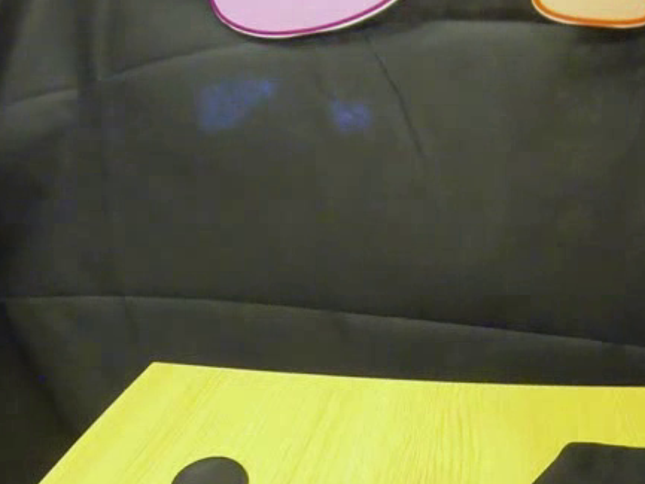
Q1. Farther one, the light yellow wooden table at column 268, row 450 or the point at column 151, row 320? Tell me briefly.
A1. The point at column 151, row 320.

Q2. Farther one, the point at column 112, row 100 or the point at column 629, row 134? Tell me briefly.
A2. The point at column 112, row 100.

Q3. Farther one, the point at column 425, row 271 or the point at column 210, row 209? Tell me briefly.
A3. The point at column 210, row 209.

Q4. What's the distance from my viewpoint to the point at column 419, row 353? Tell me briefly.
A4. 19.1 in or so.

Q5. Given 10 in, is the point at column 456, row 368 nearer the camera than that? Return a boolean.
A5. false

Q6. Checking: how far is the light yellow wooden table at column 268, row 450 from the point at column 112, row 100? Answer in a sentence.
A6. The distance is about 20.9 in.

